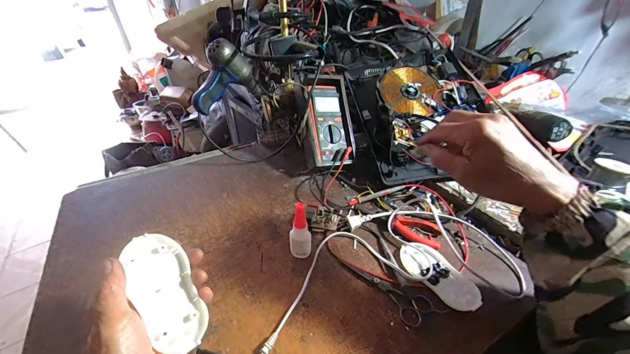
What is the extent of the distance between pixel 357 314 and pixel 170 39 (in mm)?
1752

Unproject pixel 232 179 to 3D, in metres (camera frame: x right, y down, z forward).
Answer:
(-0.182, 0.005, 0.591)

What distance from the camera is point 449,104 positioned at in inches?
25.69

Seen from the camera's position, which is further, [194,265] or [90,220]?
[90,220]

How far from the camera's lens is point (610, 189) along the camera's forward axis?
1.436 feet

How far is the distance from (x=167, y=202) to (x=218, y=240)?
16.1 centimetres

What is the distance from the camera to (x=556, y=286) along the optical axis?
0.256 meters

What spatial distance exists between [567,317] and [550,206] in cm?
12.0

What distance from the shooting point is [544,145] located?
0.565m

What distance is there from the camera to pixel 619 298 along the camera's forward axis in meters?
0.245

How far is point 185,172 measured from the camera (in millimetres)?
619

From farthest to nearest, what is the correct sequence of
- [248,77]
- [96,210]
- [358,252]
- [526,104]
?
[526,104]
[248,77]
[96,210]
[358,252]

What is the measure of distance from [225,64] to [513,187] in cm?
53.0

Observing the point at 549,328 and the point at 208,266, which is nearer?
the point at 549,328

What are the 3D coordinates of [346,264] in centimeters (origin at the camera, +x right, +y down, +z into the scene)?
(4.8, 13.5, 41.6)

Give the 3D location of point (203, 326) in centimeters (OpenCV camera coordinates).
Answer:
(-11.4, 15.3, 27.6)

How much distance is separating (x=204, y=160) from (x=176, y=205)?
169mm

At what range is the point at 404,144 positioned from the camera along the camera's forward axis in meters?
0.553

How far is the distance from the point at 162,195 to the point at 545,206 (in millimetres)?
600

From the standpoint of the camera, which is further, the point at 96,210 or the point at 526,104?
the point at 526,104

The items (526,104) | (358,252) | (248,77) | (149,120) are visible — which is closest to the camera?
(358,252)

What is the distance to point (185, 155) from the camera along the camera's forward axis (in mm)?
2124

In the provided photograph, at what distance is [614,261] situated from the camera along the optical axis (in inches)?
9.56
